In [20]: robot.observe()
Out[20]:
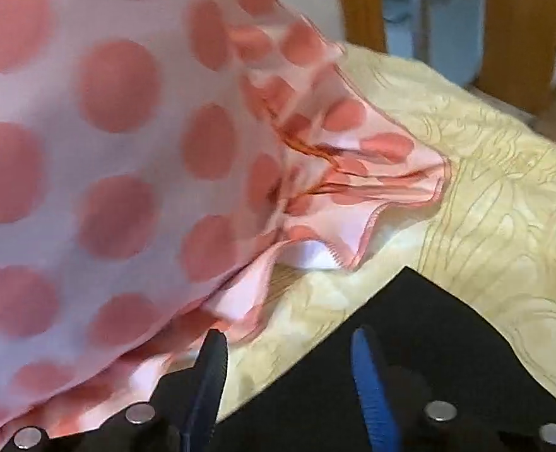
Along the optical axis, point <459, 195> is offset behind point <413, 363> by 4.3 cm.
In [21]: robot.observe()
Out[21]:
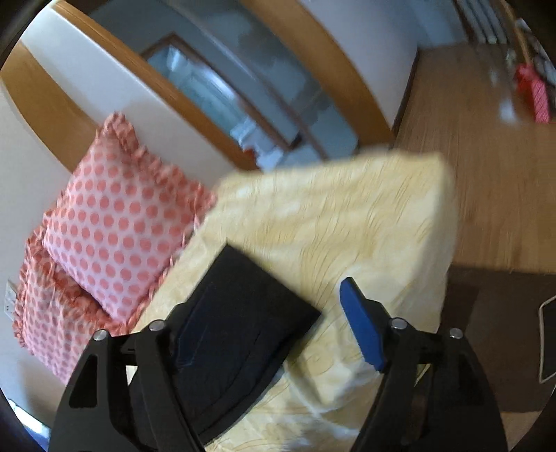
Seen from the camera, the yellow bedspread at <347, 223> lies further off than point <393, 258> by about 4.6 cm.
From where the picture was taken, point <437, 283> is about 12.5 cm away.
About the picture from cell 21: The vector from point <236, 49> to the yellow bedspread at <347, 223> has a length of 129.6 cm.
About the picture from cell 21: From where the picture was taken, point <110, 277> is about 37.6 cm away.
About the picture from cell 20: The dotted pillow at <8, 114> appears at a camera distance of 7.5 cm.
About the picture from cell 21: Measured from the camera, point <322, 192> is 22.0 cm away.
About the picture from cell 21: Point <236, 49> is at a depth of 91.4 cm.
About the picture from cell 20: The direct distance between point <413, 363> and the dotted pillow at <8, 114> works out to 15.4 cm.
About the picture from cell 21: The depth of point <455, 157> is 93.1 cm.
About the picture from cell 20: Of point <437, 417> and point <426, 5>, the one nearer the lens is point <437, 417>.
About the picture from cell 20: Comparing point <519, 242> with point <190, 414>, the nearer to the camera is point <190, 414>.
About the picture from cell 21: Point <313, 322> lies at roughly 13.6 cm from the camera.
